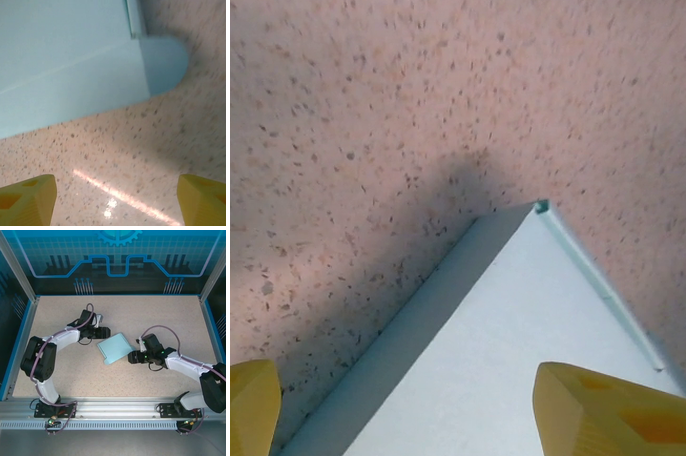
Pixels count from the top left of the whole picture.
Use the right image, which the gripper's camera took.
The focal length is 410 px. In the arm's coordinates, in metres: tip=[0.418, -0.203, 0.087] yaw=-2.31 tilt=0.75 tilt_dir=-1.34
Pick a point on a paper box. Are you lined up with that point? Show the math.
Paper box: at (526, 336)
Going straight down, the gripper lands at: (317, 341)
Gap right in the image ≈ 0.067 m
Gap up in the image ≈ 0.003 m
Image right, in the arm's axes = (cos(yaw), sin(yaw)) = (cos(-2.31), sin(-2.31)) = (-0.674, -0.739)
Image up, in the arm's axes = (-sin(yaw), cos(yaw)) = (0.739, -0.674)
Move = gap right × image right + gap up × image up = 0.067 × (-0.674, -0.739) + 0.003 × (0.739, -0.674) = (-0.043, -0.052) m
Target = tip + move = (0.418, -0.203) + (-0.043, -0.052) = (0.375, -0.255) m
Distance to move = √((-0.043)² + (-0.052)²) = 0.067 m
Lined up (within 0.02 m)? 0.067 ≥ 0.02, so no
